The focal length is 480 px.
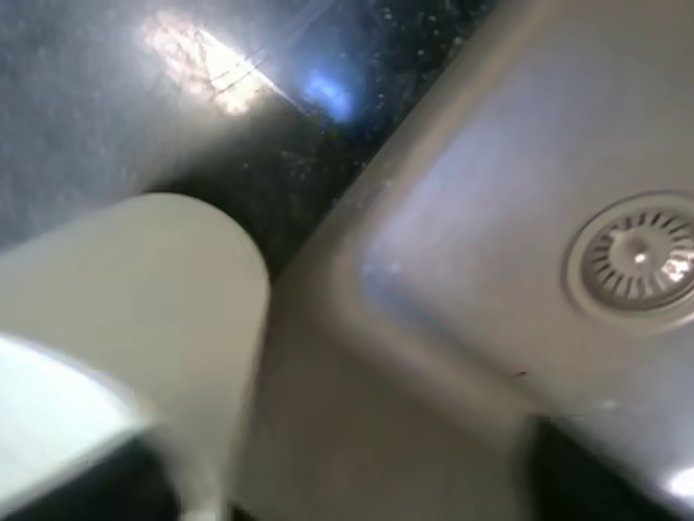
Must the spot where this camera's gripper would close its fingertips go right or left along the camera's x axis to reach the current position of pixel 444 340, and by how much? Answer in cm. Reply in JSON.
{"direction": "right", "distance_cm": 3.0}

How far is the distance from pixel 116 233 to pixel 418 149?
0.265 feet

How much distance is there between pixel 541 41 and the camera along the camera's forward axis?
11.2cm

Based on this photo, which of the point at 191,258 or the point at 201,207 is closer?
the point at 191,258

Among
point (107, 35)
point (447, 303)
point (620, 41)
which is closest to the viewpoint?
point (620, 41)

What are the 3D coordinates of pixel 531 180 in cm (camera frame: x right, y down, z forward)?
(5.1, -2.2, 12.9)

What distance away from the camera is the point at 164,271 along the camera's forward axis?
10.7 centimetres

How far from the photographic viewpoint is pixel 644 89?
0.113 meters

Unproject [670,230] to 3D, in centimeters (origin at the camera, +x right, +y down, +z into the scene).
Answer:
(9.1, -0.8, 13.0)

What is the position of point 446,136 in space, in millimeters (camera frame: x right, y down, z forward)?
(27, -34, 128)

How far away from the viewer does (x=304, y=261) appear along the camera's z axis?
15.6 centimetres

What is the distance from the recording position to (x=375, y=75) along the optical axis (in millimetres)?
122

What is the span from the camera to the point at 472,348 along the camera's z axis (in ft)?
0.531

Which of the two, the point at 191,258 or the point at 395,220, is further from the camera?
the point at 395,220

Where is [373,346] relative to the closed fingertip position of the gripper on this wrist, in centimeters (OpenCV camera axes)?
(0.6, -0.5, 7.2)

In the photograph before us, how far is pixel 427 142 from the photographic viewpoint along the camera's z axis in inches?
5.10

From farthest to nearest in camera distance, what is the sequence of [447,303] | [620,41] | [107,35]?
[447,303] → [107,35] → [620,41]

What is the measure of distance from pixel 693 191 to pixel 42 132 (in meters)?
0.189

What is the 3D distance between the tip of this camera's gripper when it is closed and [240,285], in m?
0.054

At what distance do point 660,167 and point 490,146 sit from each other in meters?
0.044

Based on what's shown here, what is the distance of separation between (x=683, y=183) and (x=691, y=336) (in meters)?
0.054

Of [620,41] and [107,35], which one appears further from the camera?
[107,35]

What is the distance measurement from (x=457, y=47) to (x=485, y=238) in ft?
0.177

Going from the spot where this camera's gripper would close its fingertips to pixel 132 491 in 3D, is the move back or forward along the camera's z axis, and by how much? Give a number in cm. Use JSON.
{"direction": "back", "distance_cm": 2.5}

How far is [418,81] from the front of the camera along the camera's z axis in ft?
0.399

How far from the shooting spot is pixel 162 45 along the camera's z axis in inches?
5.07
